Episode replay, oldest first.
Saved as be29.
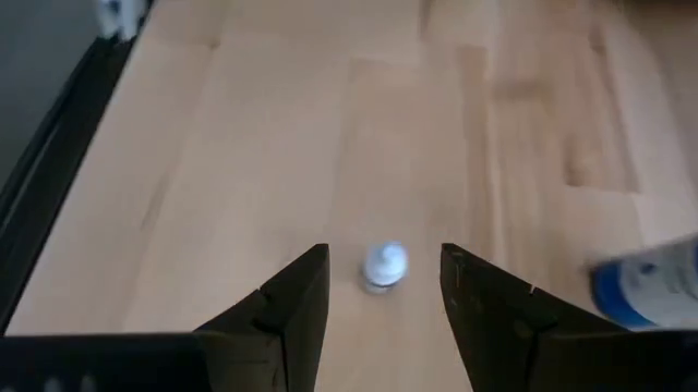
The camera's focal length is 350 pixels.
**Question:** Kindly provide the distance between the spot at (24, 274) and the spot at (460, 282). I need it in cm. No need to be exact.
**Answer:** 20

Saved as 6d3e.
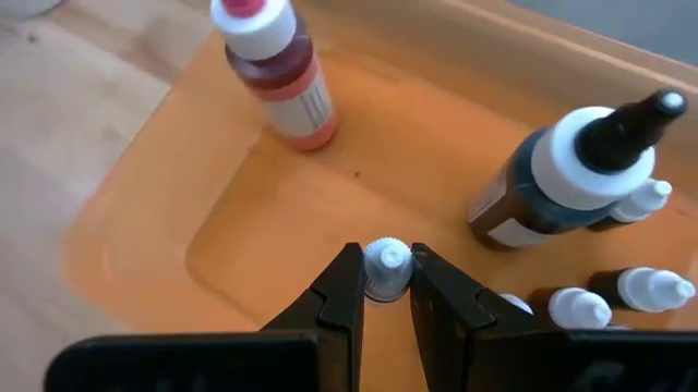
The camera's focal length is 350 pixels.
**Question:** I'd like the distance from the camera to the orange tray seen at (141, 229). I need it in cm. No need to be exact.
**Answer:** 21

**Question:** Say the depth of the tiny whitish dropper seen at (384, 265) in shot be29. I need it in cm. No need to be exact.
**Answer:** 14

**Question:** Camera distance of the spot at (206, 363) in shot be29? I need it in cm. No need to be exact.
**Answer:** 4

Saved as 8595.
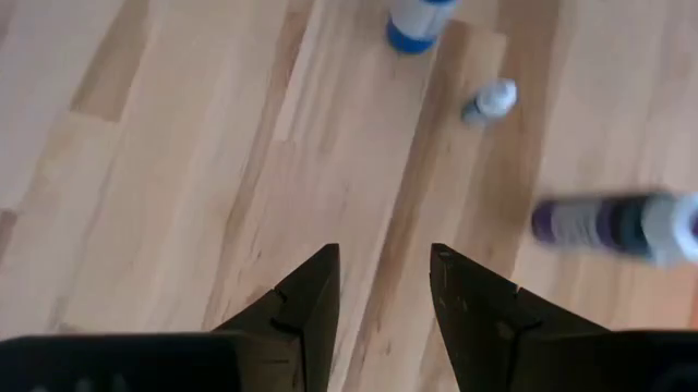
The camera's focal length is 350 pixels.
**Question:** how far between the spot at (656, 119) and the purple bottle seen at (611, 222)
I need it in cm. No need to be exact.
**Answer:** 13

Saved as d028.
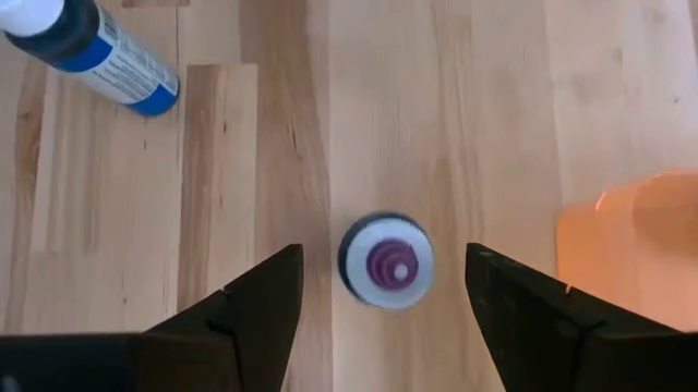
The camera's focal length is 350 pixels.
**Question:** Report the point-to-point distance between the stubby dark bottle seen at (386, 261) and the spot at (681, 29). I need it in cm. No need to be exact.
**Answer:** 25

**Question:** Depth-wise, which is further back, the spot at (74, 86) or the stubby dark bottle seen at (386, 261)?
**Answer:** spot at (74, 86)

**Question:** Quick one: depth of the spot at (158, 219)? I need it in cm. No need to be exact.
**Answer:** 20

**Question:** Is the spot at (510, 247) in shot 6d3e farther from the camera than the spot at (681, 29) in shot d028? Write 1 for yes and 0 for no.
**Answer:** 0

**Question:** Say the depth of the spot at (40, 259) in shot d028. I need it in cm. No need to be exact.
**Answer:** 20

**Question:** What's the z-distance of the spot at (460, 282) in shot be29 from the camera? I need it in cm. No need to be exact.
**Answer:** 9

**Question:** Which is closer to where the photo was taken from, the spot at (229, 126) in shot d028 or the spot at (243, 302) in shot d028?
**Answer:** spot at (243, 302) in shot d028

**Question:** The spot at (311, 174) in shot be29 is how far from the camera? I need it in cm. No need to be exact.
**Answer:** 20

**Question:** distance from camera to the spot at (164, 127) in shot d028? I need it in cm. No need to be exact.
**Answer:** 21

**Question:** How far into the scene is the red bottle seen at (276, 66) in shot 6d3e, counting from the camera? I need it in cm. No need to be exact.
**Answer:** 13

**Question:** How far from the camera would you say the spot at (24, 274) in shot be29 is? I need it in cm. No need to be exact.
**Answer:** 17

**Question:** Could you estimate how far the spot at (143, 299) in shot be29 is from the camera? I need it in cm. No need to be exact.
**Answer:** 17

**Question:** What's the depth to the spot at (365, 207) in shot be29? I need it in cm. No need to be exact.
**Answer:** 19

